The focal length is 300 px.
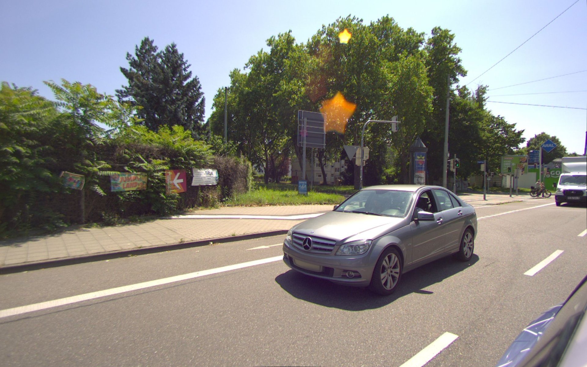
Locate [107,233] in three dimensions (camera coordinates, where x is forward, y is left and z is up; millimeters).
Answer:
(7660, 4596, -1308)

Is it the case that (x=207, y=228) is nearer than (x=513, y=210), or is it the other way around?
(x=207, y=228)

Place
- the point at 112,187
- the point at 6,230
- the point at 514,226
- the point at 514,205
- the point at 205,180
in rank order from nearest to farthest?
the point at 6,230 → the point at 112,187 → the point at 514,226 → the point at 205,180 → the point at 514,205

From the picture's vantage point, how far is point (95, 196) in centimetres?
870

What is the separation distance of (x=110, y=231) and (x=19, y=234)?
185 cm

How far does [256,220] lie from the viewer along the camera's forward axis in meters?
10.5

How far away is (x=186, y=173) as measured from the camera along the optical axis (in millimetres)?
11918

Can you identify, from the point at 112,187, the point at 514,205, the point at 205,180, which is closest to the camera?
the point at 112,187

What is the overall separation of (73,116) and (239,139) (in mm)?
48368

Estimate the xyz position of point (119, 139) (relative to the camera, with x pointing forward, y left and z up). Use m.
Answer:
(9.90, 5.55, 1.26)

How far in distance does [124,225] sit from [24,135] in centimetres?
317

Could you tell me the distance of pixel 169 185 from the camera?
10816 millimetres

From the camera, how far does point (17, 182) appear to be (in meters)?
6.94

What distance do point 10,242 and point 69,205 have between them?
1730 mm

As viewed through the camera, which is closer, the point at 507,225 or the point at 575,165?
the point at 507,225

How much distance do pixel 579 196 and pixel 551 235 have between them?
50.3ft

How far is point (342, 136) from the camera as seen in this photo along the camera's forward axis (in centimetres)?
3471

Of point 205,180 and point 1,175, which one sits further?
point 205,180

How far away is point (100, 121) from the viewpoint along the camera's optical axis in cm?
847

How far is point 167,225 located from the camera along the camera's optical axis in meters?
9.01

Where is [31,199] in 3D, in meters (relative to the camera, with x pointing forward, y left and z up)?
(7.46, 6.35, -0.46)

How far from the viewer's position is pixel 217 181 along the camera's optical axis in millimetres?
14286

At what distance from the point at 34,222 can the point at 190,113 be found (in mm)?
26223
